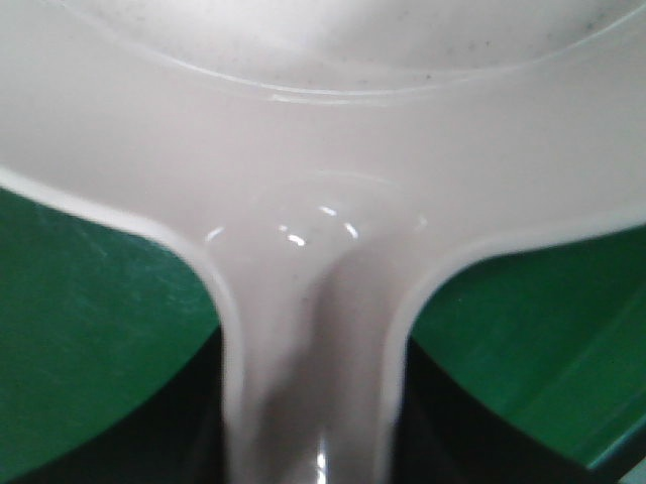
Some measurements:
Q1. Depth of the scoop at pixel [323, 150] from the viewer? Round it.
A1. 0.12 metres.

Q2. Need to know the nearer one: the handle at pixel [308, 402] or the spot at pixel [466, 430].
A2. The spot at pixel [466, 430].

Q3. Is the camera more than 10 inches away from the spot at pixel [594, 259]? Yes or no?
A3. No.

